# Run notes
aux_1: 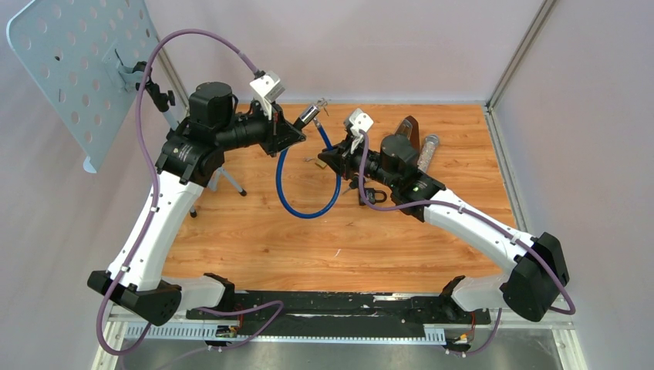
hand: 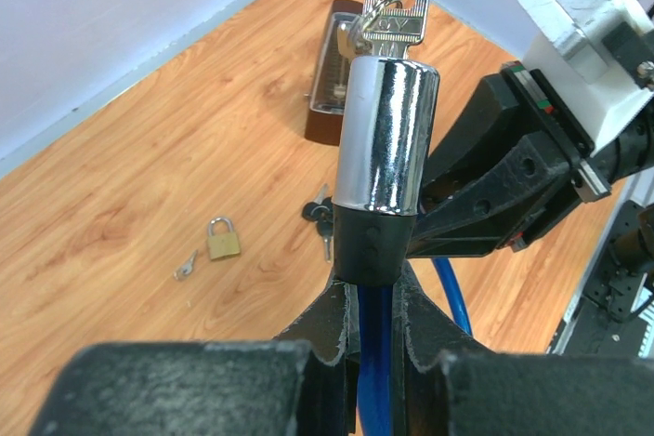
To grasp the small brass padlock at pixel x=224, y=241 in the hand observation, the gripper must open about 37 millimetres.
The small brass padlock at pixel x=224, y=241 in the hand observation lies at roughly 517 millimetres from the camera.
